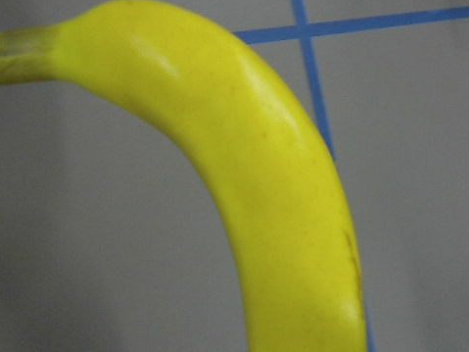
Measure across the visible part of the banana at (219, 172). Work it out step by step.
Real span ≈ 13.4 cm
Edges: (78, 16), (364, 333)
Apparent span = √((364 − 78)² + (333 − 16)²) = 427 px
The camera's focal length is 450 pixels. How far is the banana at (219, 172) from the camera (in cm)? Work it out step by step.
Distance from the camera = focal length × real span / apparent span = 450 × 13.4 / 427 = 14.1 cm
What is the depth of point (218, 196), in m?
0.136
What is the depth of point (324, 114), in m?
0.345
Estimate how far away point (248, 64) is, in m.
0.138
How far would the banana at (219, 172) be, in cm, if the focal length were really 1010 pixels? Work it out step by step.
Distance from the camera = focal length × real span / apparent span = 1010 × 13.4 / 427 = 31.7 cm
